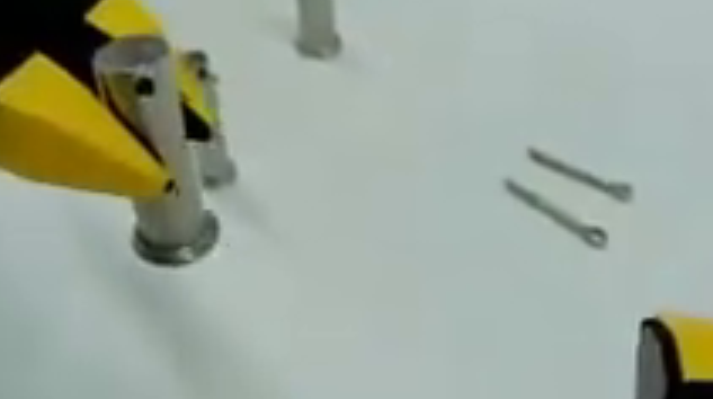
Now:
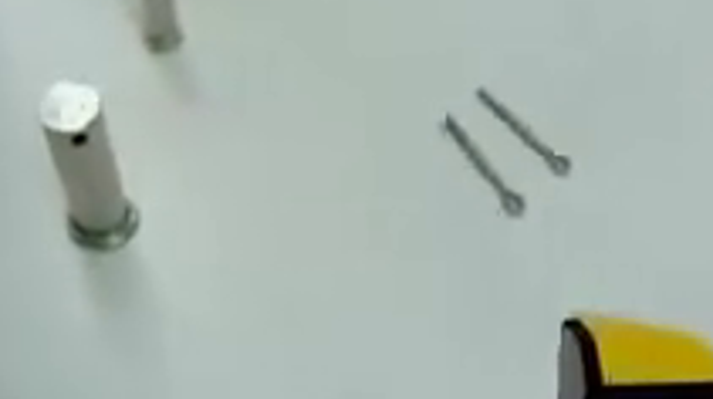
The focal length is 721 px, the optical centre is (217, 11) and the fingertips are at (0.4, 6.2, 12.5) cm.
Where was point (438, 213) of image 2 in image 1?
[521, 265]
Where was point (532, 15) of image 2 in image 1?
[550, 76]
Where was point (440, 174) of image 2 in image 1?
[515, 229]
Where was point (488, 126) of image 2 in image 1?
[546, 179]
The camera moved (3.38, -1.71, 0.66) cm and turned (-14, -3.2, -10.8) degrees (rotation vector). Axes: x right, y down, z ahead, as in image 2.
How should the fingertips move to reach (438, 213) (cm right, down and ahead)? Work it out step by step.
Match in image 1: (521, 265)
Lens distortion: too large to triangulate
Estimated depth ≈ 24.3 cm
Right of the camera ≈ 7.9 cm
Down from the camera ≈ 7.2 cm
From the fingertips = (right, down, depth) - fingertips = (7.9, 7.2, 24.3) - (0.4, 6.2, 12.5) = (7.5, 1.0, 11.8) cm
Between the fingers? no
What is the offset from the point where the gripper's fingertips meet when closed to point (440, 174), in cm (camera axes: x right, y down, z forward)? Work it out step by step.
Match in image 1: (515, 229)
Lens distortion: too large to triangulate
Estimated depth ≈ 25.6 cm
Right of the camera ≈ 8.4 cm
Down from the camera ≈ 6.1 cm
From the fingertips = (right, down, depth) - fingertips = (8.4, 6.1, 25.6) - (0.4, 6.2, 12.5) = (8.0, -0.1, 13.1) cm
Between the fingers? no
